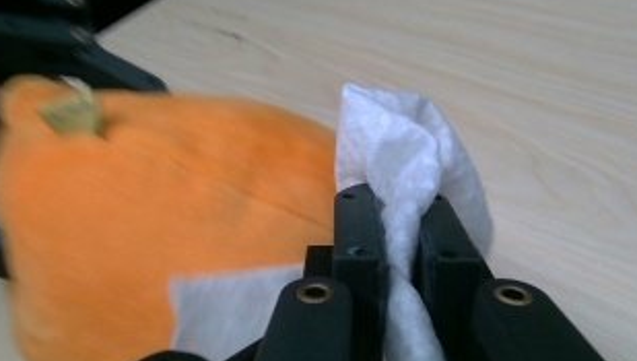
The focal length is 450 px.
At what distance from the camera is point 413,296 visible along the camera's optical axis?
78 mm

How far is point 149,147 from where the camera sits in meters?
0.130

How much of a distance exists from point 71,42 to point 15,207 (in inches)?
2.83

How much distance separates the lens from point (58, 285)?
12.4 centimetres

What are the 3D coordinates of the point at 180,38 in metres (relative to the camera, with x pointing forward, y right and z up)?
(0.427, -0.128, 0.133)

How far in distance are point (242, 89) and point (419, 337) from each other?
0.921 ft

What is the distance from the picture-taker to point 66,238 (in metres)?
0.125

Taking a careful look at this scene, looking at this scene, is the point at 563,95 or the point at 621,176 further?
the point at 563,95

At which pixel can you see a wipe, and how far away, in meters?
(400, 157), 0.104 meters

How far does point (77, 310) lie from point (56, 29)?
0.358ft

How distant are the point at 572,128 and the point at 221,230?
0.573ft

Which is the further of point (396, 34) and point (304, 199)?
point (396, 34)

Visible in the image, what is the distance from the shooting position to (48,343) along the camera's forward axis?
0.126 metres

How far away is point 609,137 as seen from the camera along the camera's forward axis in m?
0.198

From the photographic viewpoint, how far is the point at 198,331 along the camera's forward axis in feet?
0.317

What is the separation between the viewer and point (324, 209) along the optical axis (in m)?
0.120

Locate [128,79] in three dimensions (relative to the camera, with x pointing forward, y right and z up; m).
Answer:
(0.166, -0.068, 0.036)

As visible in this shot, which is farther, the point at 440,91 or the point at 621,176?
the point at 440,91
